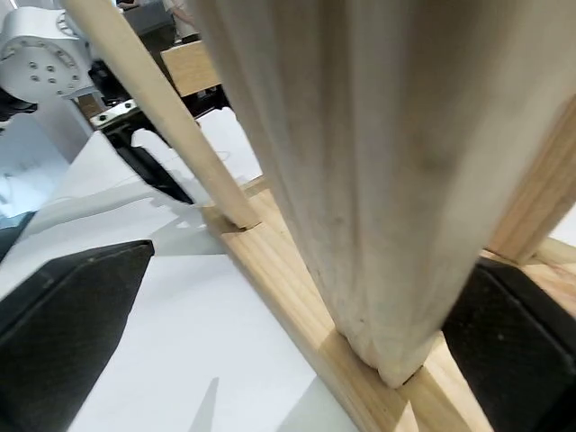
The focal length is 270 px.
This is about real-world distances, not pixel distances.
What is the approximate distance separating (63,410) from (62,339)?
0.053ft

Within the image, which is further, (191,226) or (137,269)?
(191,226)

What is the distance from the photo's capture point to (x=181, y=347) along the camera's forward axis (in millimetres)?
167

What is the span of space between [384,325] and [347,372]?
6.0 cm

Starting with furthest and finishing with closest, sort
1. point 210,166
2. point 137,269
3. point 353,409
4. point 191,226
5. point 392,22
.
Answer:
point 191,226 > point 210,166 > point 353,409 > point 137,269 > point 392,22

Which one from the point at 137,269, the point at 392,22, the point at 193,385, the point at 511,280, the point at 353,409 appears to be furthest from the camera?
the point at 193,385

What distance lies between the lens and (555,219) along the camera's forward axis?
139mm

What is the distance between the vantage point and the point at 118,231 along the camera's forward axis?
0.285 meters

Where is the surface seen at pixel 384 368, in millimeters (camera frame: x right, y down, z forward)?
(38, 53, 105)

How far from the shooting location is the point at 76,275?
64 mm

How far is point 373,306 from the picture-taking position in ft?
0.243

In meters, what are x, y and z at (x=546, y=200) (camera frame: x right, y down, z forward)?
(0.132, -0.016, 0.137)

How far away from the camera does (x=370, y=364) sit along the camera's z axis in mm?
120

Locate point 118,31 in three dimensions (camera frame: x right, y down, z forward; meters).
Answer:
(-0.084, -0.100, 0.135)

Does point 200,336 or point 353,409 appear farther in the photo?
point 200,336

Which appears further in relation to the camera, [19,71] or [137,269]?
[19,71]

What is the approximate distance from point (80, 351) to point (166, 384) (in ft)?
0.346

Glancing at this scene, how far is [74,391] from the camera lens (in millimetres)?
63

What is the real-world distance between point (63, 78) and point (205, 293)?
23.7 centimetres

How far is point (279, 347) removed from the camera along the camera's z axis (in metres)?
0.156

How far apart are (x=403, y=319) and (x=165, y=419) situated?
135 millimetres

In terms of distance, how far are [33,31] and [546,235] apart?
390 mm

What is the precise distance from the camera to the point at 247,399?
0.138 m
